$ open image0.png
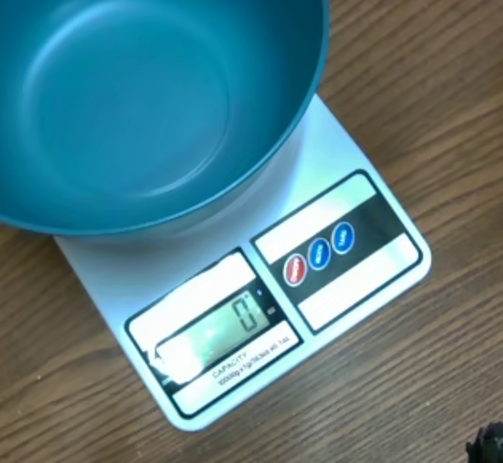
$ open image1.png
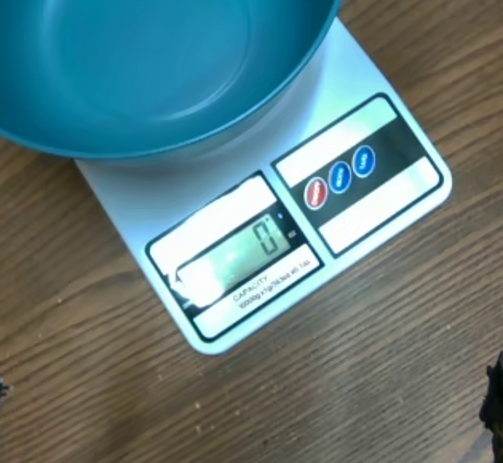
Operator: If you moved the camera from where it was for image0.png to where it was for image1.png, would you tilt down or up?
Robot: Down
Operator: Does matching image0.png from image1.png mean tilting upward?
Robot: Yes
